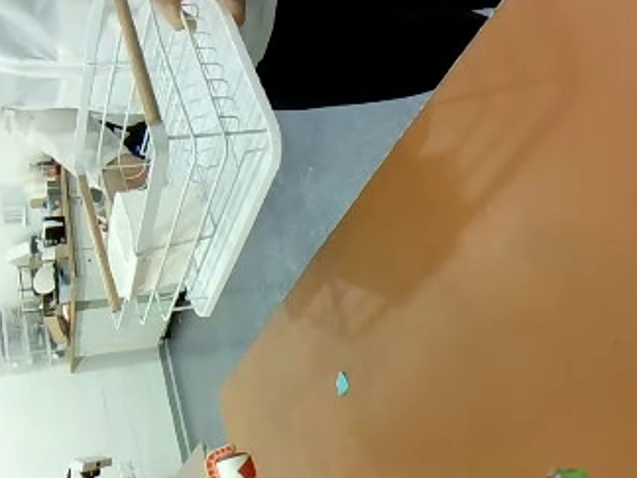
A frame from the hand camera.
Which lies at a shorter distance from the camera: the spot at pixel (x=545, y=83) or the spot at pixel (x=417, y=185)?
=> the spot at pixel (x=545, y=83)
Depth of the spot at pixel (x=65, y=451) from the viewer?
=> around 347.6 cm
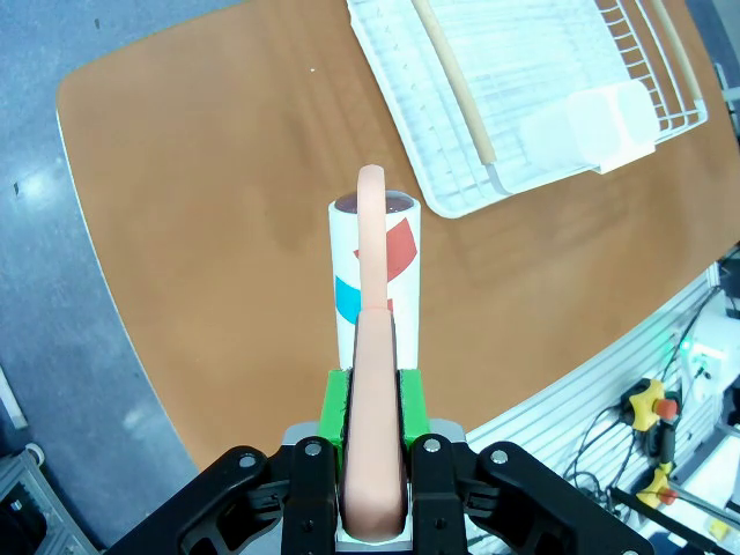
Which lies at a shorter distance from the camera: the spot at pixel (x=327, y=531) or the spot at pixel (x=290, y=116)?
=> the spot at pixel (x=327, y=531)
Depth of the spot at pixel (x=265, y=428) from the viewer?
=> around 44.1 cm
